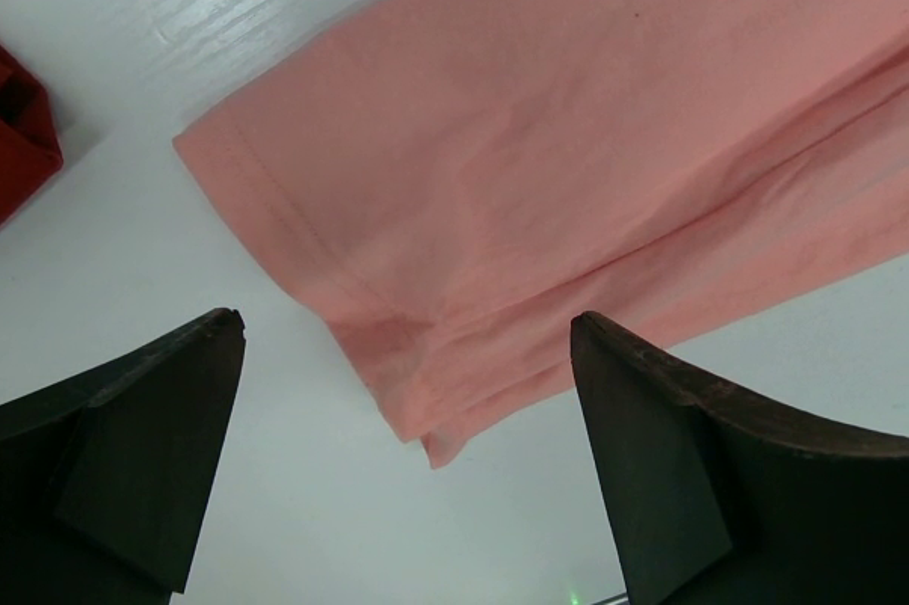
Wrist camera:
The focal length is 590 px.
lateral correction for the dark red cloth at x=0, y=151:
left
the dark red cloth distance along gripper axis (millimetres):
54
